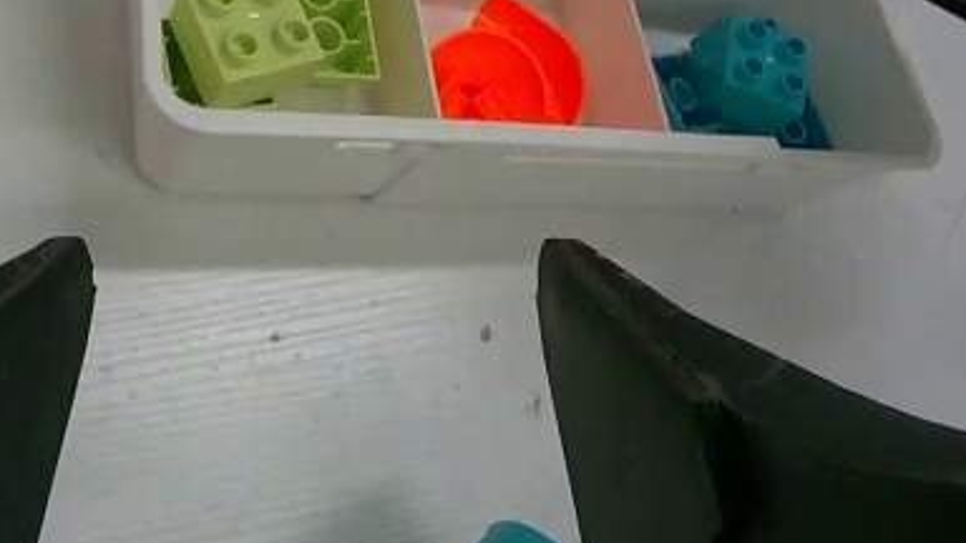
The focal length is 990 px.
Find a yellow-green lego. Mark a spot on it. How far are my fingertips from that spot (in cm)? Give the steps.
Where the fingertips would meet: pixel (326, 260), depth ≈ 14.9 cm
Yellow-green lego: pixel (245, 36), depth ≈ 26.2 cm
Forward = object depth − fingertip depth = 26.2 − 14.9 = 11.3 cm
Right of the fingertips ≈ -2.6 cm
Down from the fingertips ≈ -4.7 cm
Straight-line distance = √(forward² + right² + down²) = √(11.3² + (-2.6)² + (-4.7)²) = 12.5 cm
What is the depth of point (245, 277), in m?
0.29
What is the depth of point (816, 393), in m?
0.09
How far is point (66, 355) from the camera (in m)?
0.14
